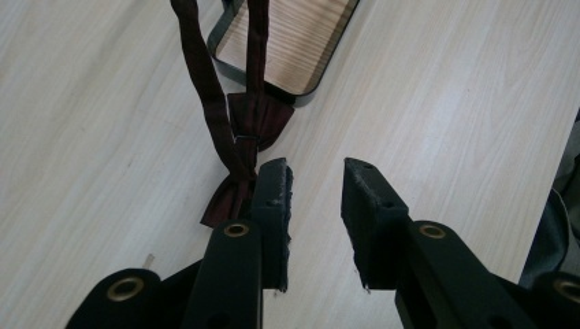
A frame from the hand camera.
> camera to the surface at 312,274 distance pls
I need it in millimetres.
~246 millimeters
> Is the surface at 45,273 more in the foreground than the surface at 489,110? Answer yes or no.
yes
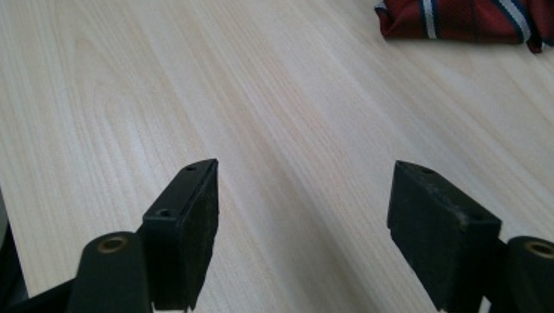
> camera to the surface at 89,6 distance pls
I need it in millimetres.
~201 millimeters
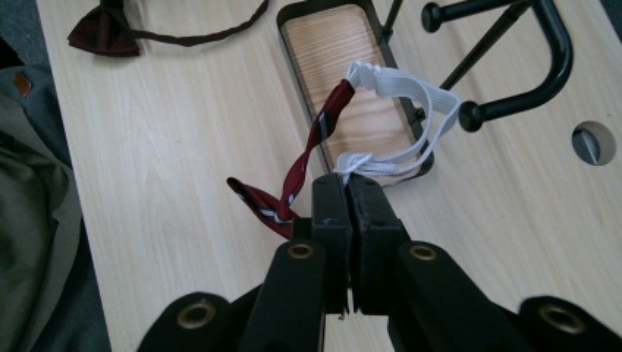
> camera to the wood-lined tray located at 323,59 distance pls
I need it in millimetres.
~325 millimeters
